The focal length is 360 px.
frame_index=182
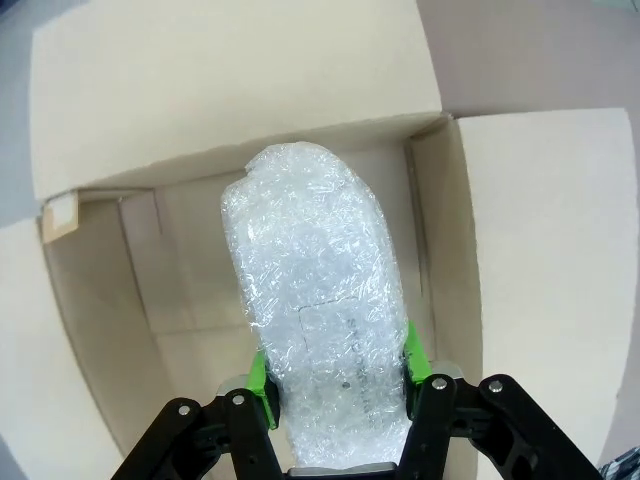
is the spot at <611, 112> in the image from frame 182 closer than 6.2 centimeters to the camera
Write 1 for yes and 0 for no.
0
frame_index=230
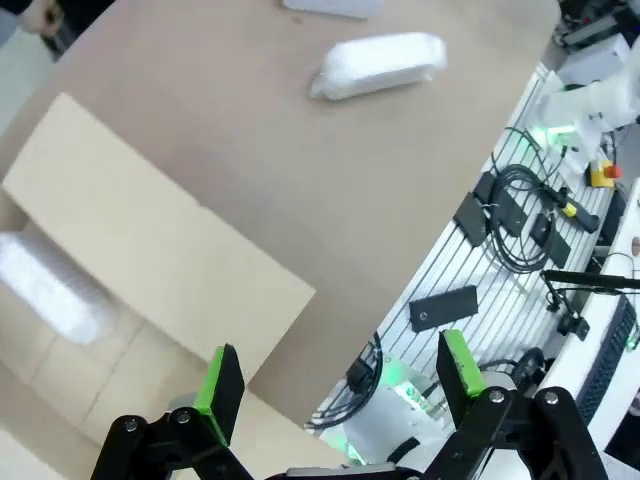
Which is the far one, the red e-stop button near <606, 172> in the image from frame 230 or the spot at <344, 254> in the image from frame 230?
The red e-stop button near <606, 172> in the image from frame 230, it's more distant.
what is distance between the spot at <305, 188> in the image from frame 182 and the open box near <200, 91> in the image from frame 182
I get 8.9 centimeters.
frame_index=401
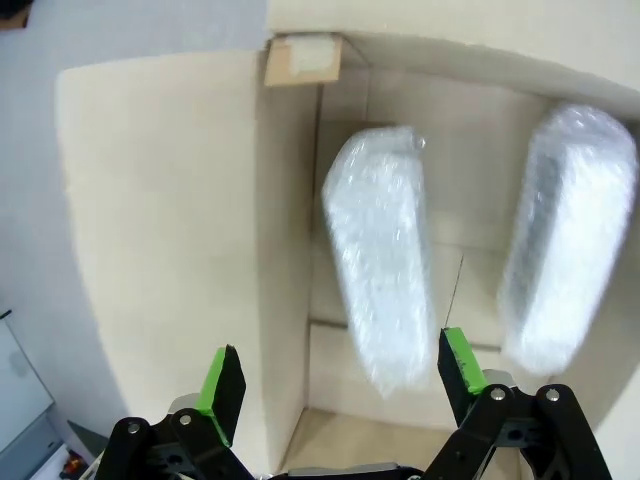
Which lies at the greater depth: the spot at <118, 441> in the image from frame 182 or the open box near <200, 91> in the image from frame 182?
That would be the spot at <118, 441> in the image from frame 182.
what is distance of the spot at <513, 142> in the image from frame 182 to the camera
Looks like 16.0 centimeters.
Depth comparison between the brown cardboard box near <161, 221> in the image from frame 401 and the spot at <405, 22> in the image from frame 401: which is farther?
The brown cardboard box near <161, 221> in the image from frame 401, it's more distant.
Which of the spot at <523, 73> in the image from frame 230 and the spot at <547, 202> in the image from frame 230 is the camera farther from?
The spot at <547, 202> in the image from frame 230 is farther.
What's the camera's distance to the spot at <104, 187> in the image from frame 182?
Depth: 19.8 centimeters.
